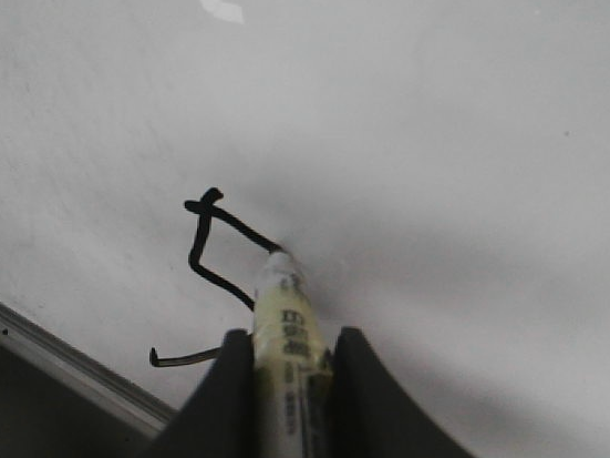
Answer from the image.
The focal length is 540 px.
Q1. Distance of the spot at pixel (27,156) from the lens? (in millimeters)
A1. 215

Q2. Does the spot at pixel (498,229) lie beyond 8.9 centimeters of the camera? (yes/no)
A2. yes

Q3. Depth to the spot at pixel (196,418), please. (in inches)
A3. 3.2

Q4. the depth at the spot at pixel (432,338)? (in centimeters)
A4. 17.5

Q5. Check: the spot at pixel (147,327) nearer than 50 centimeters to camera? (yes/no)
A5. yes

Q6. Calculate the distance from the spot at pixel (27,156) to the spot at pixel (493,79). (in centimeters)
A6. 17.5

